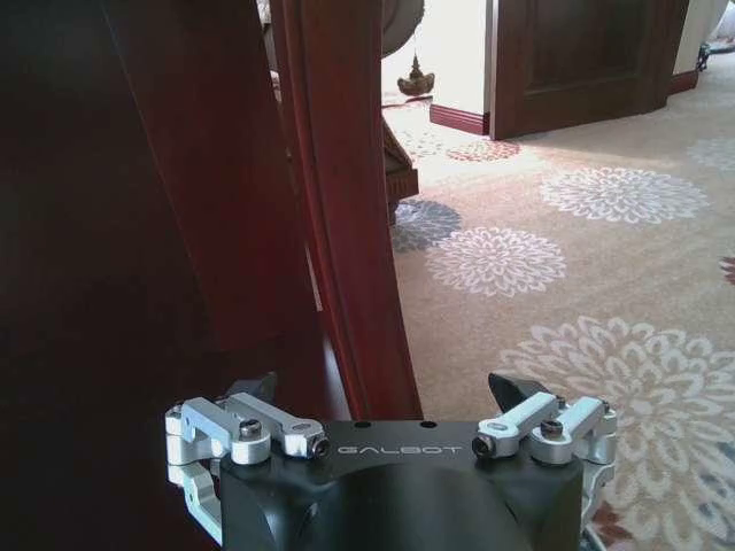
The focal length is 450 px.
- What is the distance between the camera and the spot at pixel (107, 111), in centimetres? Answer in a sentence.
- In this image, the depth of the spot at pixel (107, 111) is roughly 56.0 centimetres.
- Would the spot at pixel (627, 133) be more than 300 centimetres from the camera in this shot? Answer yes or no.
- No
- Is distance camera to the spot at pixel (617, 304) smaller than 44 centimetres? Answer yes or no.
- No
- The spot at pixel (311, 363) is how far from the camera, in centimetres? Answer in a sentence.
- The camera sees the spot at pixel (311, 363) at a depth of 73.9 centimetres.
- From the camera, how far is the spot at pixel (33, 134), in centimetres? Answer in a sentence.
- The estimated depth of the spot at pixel (33, 134) from the camera is 53.6 centimetres.
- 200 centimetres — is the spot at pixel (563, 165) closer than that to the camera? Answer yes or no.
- Yes
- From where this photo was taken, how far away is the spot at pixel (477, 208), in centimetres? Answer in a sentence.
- The camera sees the spot at pixel (477, 208) at a depth of 131.3 centimetres.
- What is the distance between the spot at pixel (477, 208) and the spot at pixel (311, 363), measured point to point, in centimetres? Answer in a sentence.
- The spot at pixel (477, 208) and the spot at pixel (311, 363) sit about 79.1 centimetres from each other.
